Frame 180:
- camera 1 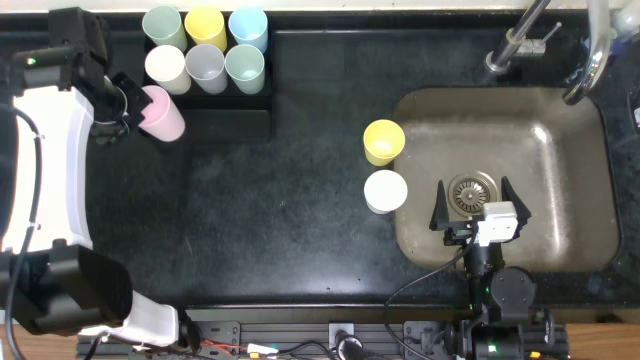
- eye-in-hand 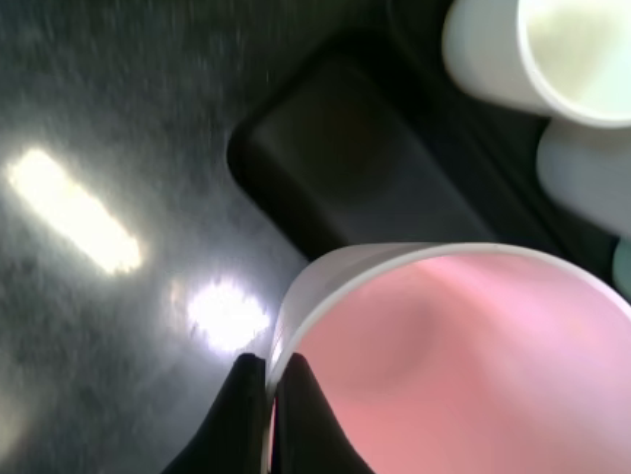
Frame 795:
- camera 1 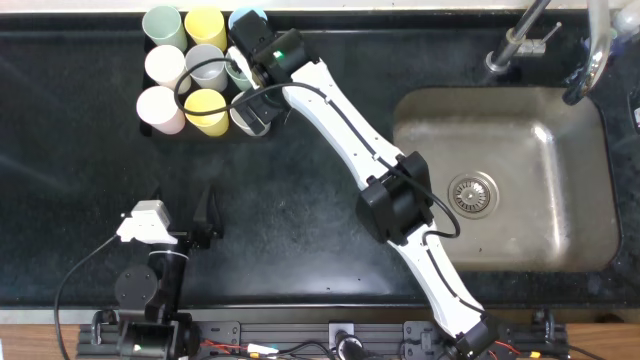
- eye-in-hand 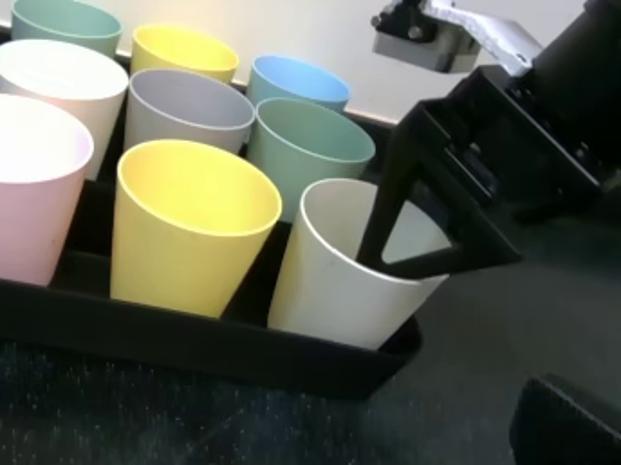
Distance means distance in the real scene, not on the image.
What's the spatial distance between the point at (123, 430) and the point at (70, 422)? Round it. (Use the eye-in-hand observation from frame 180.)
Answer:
0.03 metres
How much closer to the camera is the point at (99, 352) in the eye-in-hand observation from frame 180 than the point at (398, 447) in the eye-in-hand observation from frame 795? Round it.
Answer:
0.08 metres
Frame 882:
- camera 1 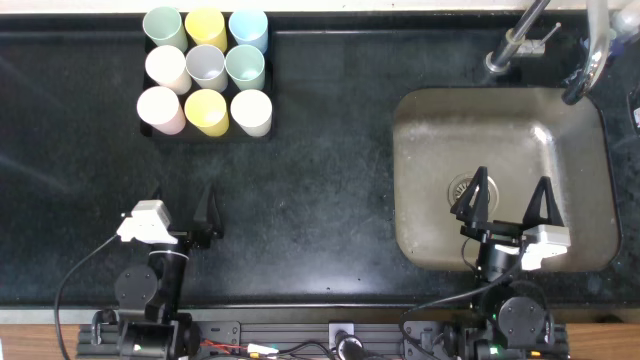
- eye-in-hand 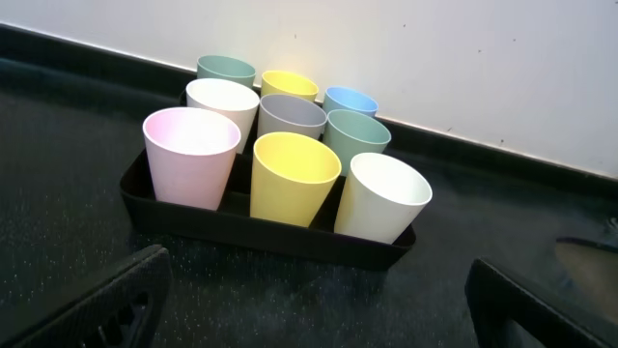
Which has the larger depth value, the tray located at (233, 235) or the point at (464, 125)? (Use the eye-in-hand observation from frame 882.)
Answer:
the point at (464, 125)
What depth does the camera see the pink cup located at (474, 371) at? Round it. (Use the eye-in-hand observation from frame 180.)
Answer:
0.15 metres
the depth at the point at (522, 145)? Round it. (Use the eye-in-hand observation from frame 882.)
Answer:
0.66 metres
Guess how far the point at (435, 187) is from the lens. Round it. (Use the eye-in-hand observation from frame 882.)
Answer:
0.54 metres
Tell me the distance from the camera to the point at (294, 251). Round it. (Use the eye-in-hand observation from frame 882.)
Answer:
0.31 metres
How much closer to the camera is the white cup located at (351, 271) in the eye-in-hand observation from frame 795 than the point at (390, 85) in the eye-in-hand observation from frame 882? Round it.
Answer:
0.31 metres
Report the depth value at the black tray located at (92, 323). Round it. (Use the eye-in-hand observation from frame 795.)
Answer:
0.28 metres
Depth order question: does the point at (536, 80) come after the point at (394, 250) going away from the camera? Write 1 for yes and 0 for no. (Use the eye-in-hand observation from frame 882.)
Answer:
1
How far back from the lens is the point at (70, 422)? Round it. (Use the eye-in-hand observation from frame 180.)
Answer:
0.25 metres
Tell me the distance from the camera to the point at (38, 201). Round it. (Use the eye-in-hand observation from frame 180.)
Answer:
0.22 metres
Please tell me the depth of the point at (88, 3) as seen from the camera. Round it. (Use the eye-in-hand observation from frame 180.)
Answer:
0.21 metres
